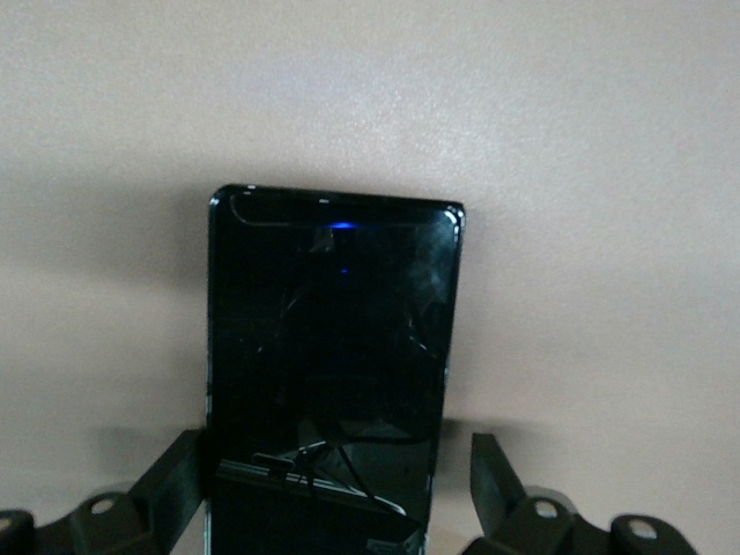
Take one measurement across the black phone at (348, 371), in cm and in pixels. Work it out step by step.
True size ≈ 6.9 cm
Edge pixels: (210, 369), (447, 373)
Size in the image = √((447 - 210)² + (373 - 369)²) = 237 px
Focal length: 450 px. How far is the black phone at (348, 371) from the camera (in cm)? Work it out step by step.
Distance from the camera = focal length · true size / size in the image = 450 · 6.9 / 237 = 13.1 cm
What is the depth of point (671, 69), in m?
0.131
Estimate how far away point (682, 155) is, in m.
0.136
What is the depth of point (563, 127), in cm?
13.3
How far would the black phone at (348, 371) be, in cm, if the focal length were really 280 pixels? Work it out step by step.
Distance from the camera = focal length · true size / size in the image = 280 · 6.9 / 237 = 8.2 cm
